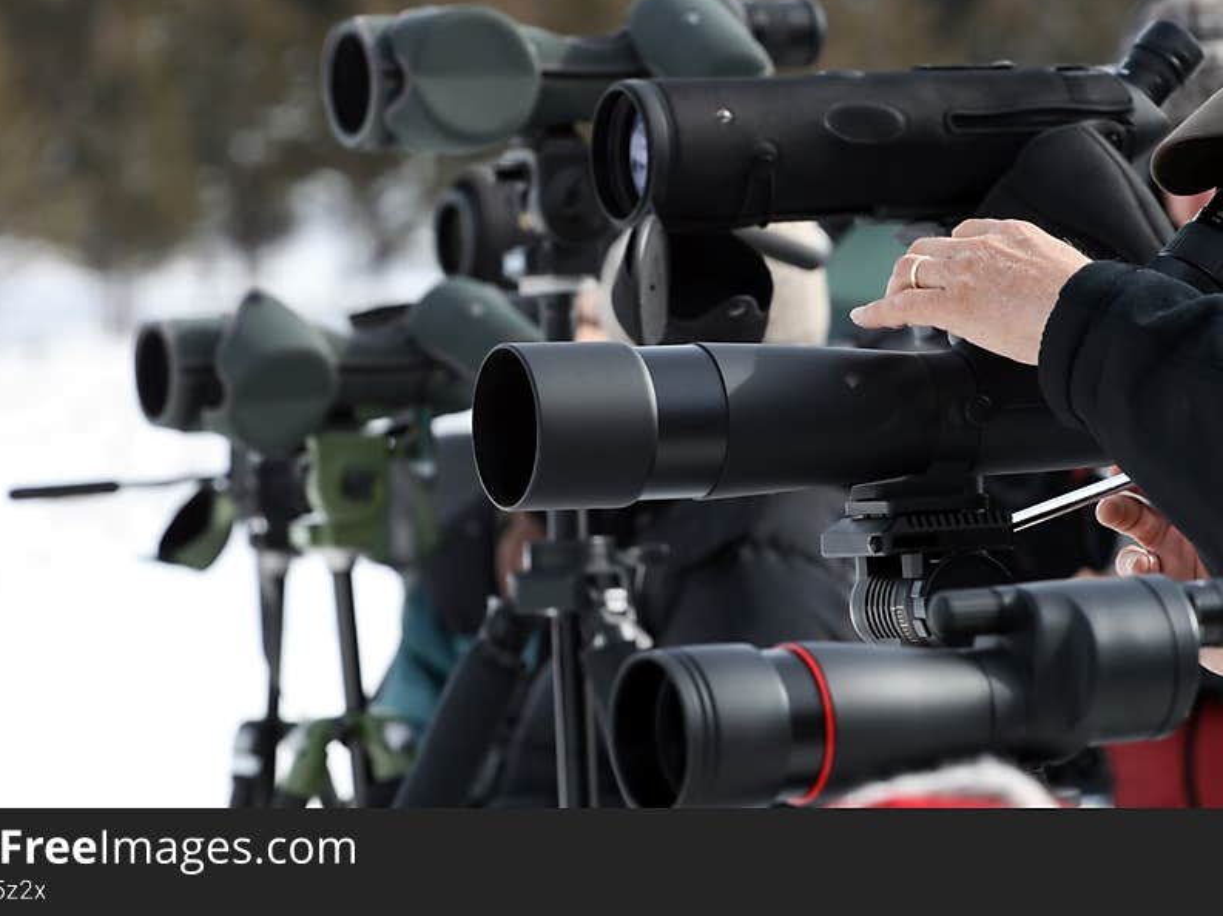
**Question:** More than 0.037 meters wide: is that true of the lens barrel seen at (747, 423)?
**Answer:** yes

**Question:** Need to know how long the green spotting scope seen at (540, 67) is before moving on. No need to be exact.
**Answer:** Roughly 0.4 meters at its longest.

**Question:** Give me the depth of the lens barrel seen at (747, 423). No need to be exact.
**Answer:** The depth is 1.7 meters.

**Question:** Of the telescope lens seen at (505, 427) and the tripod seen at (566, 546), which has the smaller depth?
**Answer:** That would be the telescope lens.

